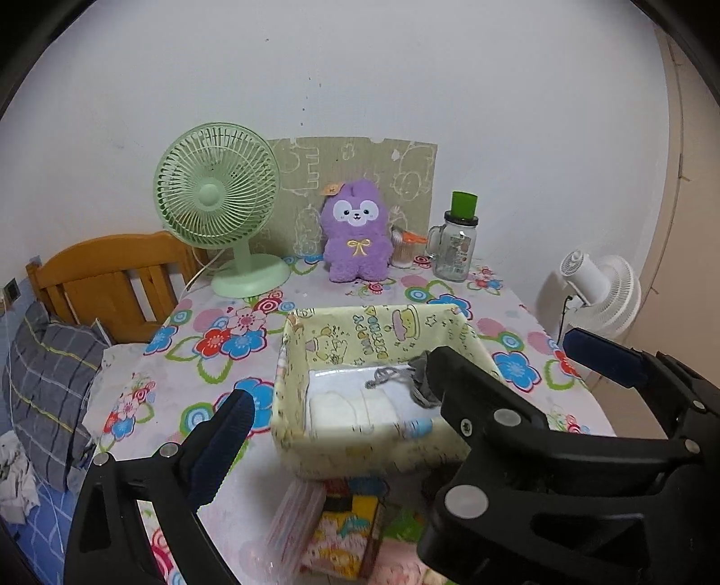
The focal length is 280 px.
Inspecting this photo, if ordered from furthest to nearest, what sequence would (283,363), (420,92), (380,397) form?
(420,92) > (380,397) > (283,363)

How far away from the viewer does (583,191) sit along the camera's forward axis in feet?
1.933

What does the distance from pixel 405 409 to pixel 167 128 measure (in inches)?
29.53

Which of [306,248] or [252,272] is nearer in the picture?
[252,272]

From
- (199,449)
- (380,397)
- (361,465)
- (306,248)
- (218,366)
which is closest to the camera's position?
(199,449)

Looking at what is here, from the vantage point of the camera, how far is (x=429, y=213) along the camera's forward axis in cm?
62.5

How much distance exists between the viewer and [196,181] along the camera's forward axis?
0.322 m

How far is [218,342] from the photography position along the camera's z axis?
0.389 meters

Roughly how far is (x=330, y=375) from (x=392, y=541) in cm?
20.7

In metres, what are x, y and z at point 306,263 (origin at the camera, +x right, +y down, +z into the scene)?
(-0.129, -0.118, 0.618)

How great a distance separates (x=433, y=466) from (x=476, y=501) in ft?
0.761

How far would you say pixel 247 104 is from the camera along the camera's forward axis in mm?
428

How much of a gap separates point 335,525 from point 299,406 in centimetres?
11.5

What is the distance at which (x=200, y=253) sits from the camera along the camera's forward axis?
0.581 metres

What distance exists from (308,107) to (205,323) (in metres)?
0.480

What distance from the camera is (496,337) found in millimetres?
421

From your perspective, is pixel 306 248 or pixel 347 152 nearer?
pixel 347 152

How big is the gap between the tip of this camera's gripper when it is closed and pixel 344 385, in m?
0.197

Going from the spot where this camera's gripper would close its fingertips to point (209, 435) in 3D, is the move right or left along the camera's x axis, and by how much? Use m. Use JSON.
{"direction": "left", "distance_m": 0.052}

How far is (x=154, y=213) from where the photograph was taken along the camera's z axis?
1.715 ft

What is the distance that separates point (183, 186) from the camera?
323 mm

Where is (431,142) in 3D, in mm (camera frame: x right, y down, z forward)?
(155, -388, 525)

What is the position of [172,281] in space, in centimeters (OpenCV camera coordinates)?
(-53.2, -9.2, 63.8)

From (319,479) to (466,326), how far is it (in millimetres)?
215

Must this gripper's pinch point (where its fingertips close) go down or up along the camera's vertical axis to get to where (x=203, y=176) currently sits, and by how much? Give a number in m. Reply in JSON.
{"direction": "up", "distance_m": 0.238}

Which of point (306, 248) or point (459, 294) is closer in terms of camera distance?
point (459, 294)

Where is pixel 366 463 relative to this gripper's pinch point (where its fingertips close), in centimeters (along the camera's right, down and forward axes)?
(0.3, 8.6, 7.3)
